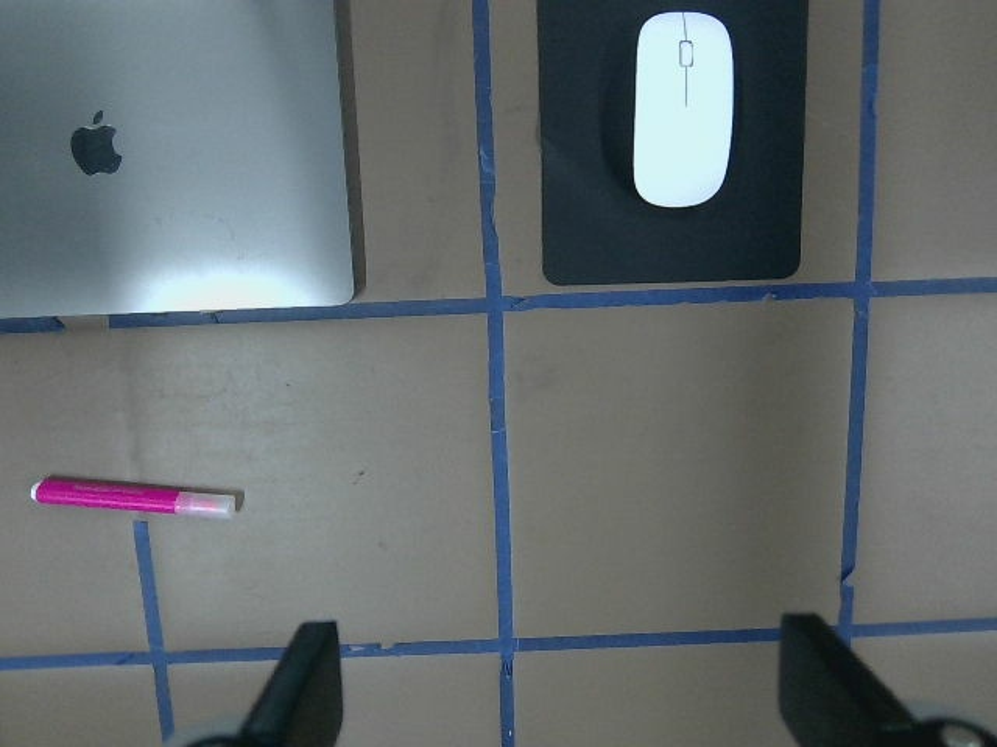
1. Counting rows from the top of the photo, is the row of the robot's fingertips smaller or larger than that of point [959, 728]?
The row number is smaller for the robot's fingertips.
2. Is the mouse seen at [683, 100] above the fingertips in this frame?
Yes.
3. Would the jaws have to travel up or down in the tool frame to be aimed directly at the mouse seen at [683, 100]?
Go up.
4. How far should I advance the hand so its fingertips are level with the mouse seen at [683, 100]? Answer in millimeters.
290 millimeters.
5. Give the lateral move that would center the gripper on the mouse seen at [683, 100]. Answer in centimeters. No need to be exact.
Should be 9 centimeters right.
